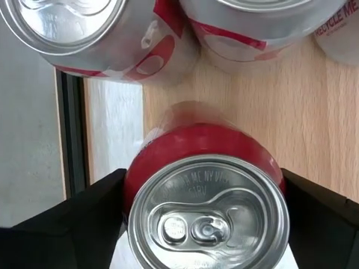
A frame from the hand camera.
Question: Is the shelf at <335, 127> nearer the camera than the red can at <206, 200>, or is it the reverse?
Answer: The red can

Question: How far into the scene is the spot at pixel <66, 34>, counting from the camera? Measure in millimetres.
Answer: About 75 millimetres

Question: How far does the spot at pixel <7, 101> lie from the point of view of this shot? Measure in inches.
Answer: About 42.5 inches

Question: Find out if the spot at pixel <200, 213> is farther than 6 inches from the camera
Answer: No

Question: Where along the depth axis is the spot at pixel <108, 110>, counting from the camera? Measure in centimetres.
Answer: About 22.6 centimetres

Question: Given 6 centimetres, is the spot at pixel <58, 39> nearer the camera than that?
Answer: No

